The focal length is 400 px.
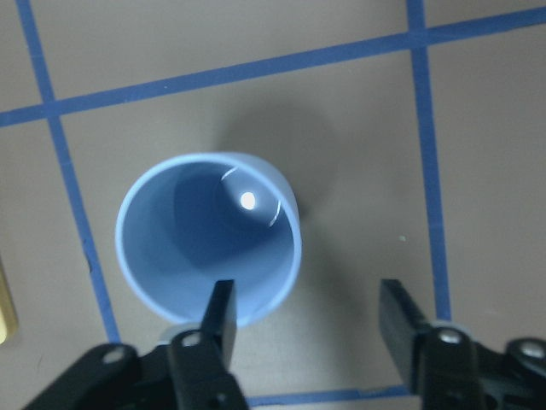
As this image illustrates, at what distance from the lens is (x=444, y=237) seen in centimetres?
26.1

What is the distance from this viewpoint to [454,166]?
25.1 centimetres

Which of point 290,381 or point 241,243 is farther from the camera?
point 290,381

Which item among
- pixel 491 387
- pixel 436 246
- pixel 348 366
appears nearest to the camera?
pixel 491 387

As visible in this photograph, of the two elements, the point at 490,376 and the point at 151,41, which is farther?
the point at 151,41

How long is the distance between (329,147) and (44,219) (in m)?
0.208

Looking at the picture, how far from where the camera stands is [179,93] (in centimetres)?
25.8

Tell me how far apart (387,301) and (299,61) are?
0.538 ft

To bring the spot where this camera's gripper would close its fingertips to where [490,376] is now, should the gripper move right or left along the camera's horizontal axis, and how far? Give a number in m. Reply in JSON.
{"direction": "right", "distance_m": 0.041}

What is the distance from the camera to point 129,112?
0.865 feet

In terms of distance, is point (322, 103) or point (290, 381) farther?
point (290, 381)

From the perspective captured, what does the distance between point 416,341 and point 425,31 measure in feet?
0.636

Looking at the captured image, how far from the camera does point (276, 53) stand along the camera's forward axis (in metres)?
0.248

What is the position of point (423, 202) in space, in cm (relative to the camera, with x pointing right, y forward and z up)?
(9.3, 25.8, 0.0)

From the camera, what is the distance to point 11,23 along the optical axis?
10.18 inches

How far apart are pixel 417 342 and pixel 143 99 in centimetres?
22.3

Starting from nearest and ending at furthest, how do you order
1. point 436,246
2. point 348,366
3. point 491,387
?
point 491,387, point 436,246, point 348,366

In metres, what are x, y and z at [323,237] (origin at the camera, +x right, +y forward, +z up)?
(0.029, 0.269, -0.023)

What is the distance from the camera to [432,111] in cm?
24.6

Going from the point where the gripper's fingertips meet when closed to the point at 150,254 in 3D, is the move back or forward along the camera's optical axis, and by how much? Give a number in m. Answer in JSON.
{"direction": "forward", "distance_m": 0.032}

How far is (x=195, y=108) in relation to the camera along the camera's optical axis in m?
0.259

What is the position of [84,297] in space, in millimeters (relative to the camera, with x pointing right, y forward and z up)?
(-145, 296, -70)

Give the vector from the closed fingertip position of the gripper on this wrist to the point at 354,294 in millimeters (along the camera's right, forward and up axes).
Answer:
(40, 116, -24)

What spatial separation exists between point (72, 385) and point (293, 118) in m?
0.198

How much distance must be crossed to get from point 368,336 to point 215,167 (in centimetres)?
15.8

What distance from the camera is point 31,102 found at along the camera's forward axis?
0.269 metres

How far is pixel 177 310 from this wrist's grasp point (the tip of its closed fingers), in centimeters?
6.1
